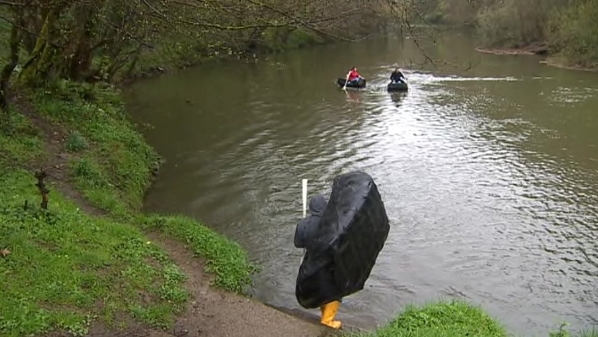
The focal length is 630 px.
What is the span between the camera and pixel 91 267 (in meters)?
8.09

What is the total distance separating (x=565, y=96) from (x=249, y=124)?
50.4ft

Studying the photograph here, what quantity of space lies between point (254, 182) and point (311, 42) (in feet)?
152

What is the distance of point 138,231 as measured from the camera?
10.3 metres

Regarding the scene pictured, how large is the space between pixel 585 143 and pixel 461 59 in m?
25.7

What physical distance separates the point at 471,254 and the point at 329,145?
30.0 ft

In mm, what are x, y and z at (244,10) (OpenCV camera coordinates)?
(-579, -1681, 6715)

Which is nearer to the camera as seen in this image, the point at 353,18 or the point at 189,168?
the point at 353,18

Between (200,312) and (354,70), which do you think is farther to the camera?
(354,70)

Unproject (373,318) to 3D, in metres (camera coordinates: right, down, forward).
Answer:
(1.14, 2.29, 9.63)

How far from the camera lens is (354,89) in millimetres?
31969

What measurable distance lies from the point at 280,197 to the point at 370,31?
577 cm

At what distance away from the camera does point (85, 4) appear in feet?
22.0

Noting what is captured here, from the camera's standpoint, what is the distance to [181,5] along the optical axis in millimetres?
7605

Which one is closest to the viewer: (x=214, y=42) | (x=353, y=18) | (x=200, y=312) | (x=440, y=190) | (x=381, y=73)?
(x=353, y=18)

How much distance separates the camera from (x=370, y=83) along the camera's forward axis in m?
34.8

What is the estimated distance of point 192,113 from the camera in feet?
86.1

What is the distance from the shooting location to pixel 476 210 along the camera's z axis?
48.4 ft

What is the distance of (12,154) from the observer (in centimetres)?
1309

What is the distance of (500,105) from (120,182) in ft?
61.1

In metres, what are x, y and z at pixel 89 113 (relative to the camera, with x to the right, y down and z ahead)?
(-6.07, -1.58, 18.25)

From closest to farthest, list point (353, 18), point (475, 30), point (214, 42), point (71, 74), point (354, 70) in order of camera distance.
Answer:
point (353, 18)
point (214, 42)
point (71, 74)
point (354, 70)
point (475, 30)

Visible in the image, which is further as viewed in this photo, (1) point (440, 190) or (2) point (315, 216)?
(1) point (440, 190)
